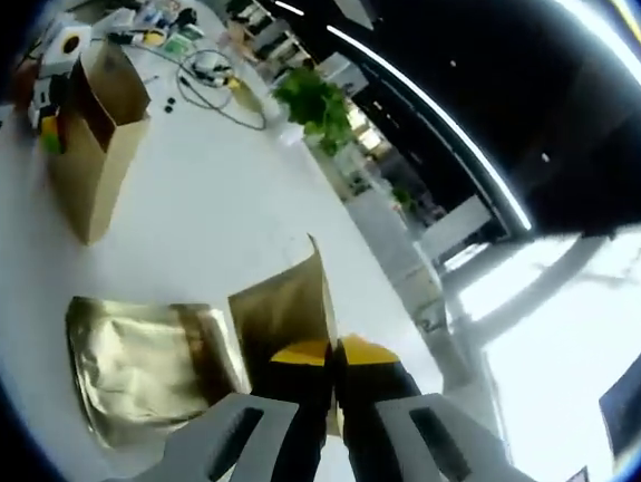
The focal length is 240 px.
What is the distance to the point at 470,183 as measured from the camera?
4.963 metres

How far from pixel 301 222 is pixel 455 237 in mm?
5741

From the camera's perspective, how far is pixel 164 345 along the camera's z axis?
0.522 ft

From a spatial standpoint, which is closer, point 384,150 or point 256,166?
point 256,166

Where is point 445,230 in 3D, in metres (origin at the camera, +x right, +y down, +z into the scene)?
(3.092, -0.245, 5.296)

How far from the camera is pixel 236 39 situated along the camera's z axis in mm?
971

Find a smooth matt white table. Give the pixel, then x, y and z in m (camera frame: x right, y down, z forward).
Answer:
(224,210), at (-0.170, -0.053, 0.392)

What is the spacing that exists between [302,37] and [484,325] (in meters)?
6.772

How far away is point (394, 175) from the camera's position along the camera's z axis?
17.931ft

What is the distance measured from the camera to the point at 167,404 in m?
0.141

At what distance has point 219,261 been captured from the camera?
0.320 meters

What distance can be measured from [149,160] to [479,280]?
13.861 feet

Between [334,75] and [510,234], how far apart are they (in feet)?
18.709

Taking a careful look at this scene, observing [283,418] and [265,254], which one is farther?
[265,254]

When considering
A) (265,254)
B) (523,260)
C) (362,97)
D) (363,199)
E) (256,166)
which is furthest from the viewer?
(362,97)

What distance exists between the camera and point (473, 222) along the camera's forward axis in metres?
5.024

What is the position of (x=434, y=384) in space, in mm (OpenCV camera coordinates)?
(432, 564, 718)

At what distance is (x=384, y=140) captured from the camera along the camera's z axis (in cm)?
522.5
